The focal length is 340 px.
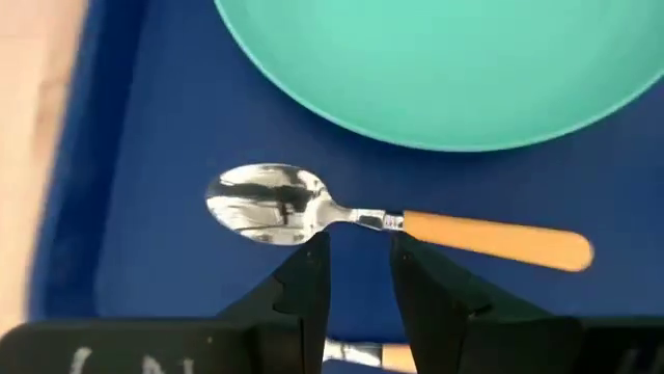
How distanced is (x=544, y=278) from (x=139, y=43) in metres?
0.263

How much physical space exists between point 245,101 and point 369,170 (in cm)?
8.1

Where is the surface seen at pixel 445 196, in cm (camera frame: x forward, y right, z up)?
(18.0, 5.9, -0.3)

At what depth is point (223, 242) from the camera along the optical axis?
0.600 feet

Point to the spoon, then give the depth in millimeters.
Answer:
(394, 220), 179 millimeters

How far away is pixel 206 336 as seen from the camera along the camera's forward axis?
35 mm

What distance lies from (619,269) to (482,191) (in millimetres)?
80

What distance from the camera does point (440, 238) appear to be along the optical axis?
177 mm

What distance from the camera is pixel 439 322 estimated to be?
0.242ft

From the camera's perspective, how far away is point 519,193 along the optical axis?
178mm

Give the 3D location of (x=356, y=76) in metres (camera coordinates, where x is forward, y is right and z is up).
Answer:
(0.180, 0.012, 0.061)

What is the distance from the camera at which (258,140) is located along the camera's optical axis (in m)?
0.189

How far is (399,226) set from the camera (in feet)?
0.585

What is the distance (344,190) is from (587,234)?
0.129 m

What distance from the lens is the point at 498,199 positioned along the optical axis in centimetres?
17.8
